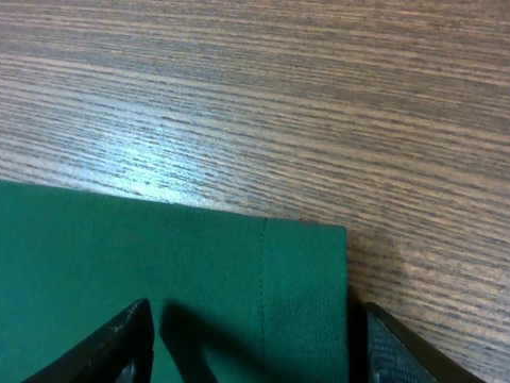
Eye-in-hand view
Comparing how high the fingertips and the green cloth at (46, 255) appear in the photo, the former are lower.
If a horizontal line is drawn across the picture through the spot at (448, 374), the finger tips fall above it.
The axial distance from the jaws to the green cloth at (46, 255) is 38 millimeters.
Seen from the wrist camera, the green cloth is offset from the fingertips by 84 millimeters left.
